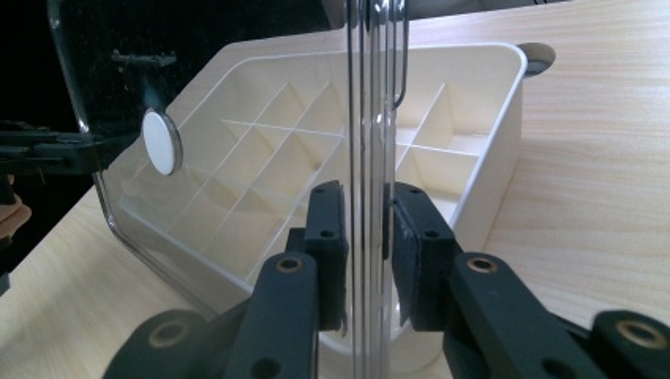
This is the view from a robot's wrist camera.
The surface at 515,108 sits 20 cm from the camera.
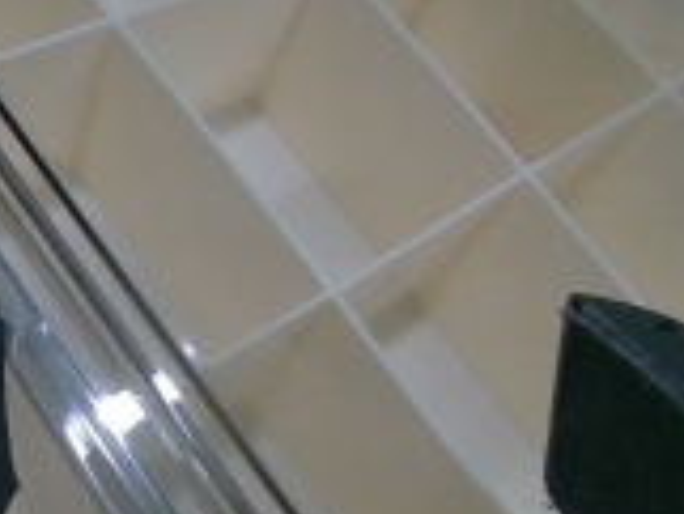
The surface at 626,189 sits 24 cm from the camera.
